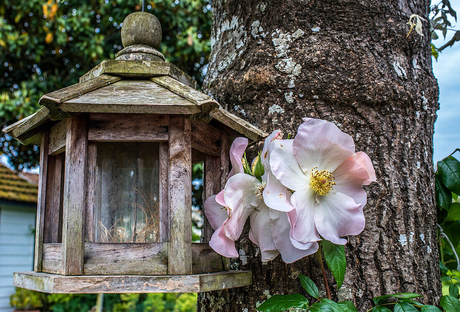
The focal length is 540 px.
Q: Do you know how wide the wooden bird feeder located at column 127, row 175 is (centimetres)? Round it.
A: The real width of the wooden bird feeder located at column 127, row 175 is roughly 26 cm.
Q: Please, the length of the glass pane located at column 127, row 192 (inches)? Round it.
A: At its longest, the glass pane located at column 127, row 192 measures roughly 4 in.
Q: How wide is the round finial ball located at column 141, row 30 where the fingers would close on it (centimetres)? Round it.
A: A gripper closing on the round finial ball located at column 141, row 30 needs an opening of about 4 cm.
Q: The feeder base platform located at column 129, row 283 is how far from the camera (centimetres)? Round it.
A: The feeder base platform located at column 129, row 283 appears at a camera distance of 47 cm.
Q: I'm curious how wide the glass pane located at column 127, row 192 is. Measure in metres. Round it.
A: The glass pane located at column 127, row 192 is roughly 0.06 m across.
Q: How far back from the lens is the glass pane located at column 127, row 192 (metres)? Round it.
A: The depth of the glass pane located at column 127, row 192 is 0.52 m.
